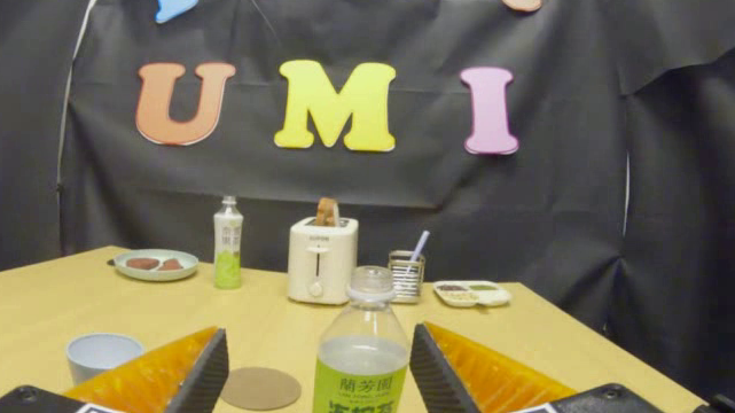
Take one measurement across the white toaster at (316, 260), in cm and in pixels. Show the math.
Real size ≈ 12.0 cm
Endpoints: (288, 259), (354, 262)
Size in the image = √((354 - 288)² + (262 - 259)²) = 66 px
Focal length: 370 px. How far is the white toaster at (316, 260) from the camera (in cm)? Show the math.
Depth = focal length · real size / size in the image = 370 · 12.0 / 66 = 67.3 cm
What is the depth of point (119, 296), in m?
0.574
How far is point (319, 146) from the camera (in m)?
0.968
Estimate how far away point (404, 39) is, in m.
0.962
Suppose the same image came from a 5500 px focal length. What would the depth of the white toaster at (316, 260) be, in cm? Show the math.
Depth = focal length · real size / size in the image = 5500 · 12.0 / 66 = 1000.0 cm
